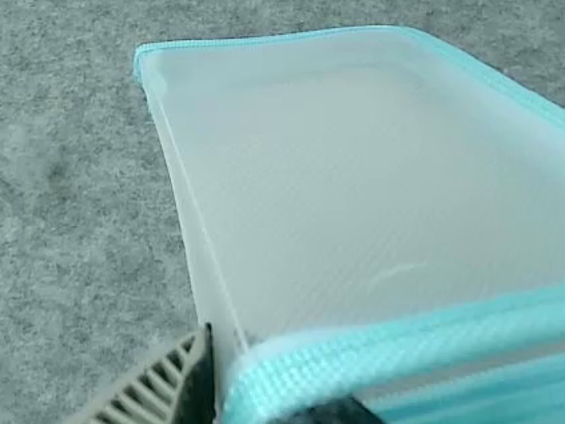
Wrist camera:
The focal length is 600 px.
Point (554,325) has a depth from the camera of 10.7 centimeters.
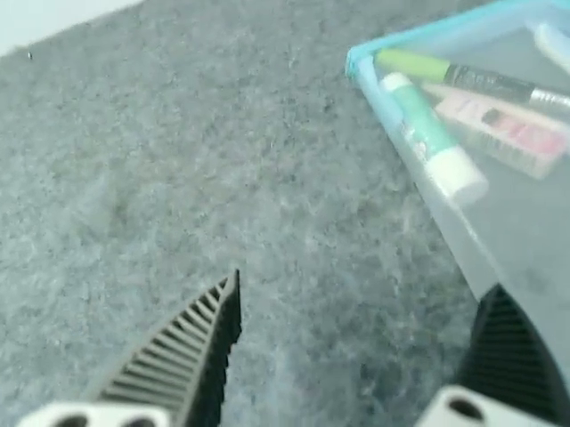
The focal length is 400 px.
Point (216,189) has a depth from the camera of 22.3 centimeters.
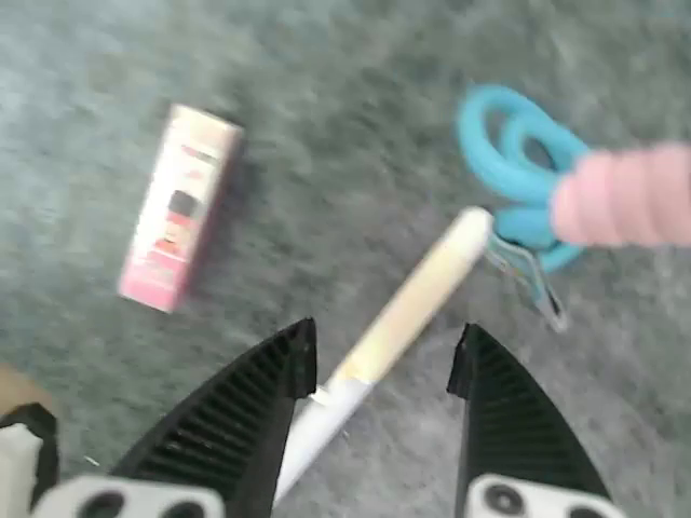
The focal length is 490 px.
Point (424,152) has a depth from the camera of 14.6 centimeters.
